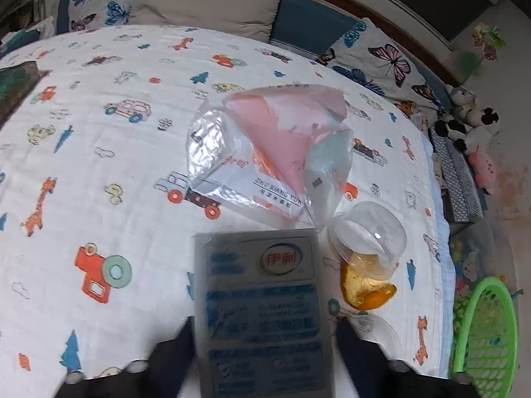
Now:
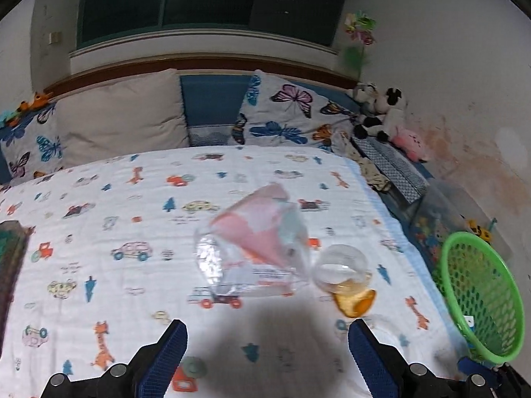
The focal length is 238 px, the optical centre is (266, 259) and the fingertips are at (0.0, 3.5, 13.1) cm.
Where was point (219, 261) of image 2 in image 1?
[216, 148]
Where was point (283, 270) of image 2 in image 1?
[294, 198]
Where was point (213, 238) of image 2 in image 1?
[222, 118]
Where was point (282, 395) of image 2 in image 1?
[209, 360]
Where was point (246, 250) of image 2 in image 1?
[258, 151]
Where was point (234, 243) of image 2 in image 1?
[247, 135]
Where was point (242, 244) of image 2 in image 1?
[257, 140]
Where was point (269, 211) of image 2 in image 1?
[312, 119]
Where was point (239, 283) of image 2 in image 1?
[229, 187]
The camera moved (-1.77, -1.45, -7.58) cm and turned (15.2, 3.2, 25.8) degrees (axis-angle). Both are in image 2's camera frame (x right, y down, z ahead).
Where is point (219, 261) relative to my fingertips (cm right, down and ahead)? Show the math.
Match in image 1: (216, 148)
Lens distortion: too large to triangulate
Estimated depth ≈ 23.9 cm
Right of the camera = (x - centre x) * depth / focal length = (219 - 266) * 23.9 / 238 = -4.7 cm
Down from the camera = (y - centre y) * depth / focal length = (261 - 259) * 23.9 / 238 = 0.2 cm
Offset = (right, down, depth) - fingertips = (-4.7, 0.2, 23.9) - (0.0, 3.5, 13.1) = (-4.7, -3.3, 10.8) cm
If I closed now, would that point be between the fingertips? no
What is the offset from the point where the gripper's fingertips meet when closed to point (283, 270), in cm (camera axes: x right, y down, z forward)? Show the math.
Match in image 1: (294, 198)
Lens distortion: small
Without the rotation = (294, 198) rotated by (-15.2, -3.2, -25.8) degrees = (266, 258)
Shift in x = 266 - 283 = -17 px
Pixels from centre = 266 - 266 = 0 px
Depth = (focal length * move right - pixels from centre * move ahead) / shift = (238 * (-1.77) - 0 * (-7.58)) / (-17) = (-421.26 - 0) / (-17) = -421.26 / (-17) = 24.8 cm
Right of the camera = (x - centre x) * depth / focal length = (283 - 266) * 24.8 / 238 = 1.8 cm
Down from the camera = (y - centre y) * depth / focal length = (270 - 259) * 24.8 / 238 = 1.1 cm
Offset = (right, down, depth) - fingertips = (1.8, 1.1, 24.8) - (0.0, 3.5, 13.1) = (1.8, -2.4, 11.7) cm
If I closed now, would that point be between the fingertips? no
